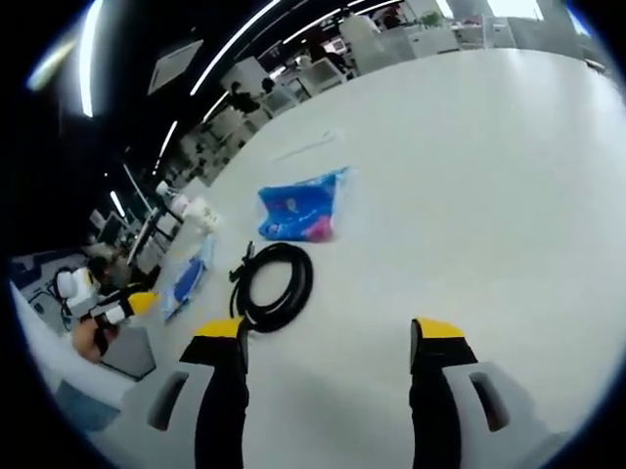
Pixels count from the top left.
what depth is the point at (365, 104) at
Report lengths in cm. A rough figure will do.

43

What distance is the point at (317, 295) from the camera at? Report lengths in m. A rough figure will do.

0.18

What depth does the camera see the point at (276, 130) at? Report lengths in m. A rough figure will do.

0.77

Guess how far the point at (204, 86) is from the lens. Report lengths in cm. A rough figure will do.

359

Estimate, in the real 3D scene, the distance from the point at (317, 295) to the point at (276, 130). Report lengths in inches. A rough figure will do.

31

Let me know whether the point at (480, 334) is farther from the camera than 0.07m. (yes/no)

Yes.

